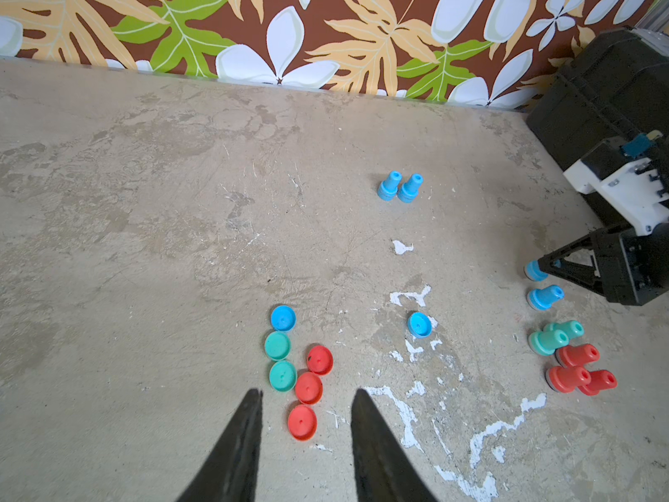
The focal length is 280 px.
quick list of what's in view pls Flat round caps in blue, green and red, stepped plastic pieces in the same colours, black gripper parts, a dark boxy object, a worn grey surface and a leafy floral print.
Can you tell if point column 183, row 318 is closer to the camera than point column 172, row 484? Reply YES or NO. NO
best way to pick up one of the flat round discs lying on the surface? Close the fingers gently on opposite sides of its rim, keeping low so it doesn't slide or flip.
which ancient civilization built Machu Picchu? The Inca built it in the 15th century, in what is now Peru.
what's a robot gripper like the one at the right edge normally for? It's for grasping, holding and moving objects.
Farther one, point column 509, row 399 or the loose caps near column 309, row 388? Point column 509, row 399
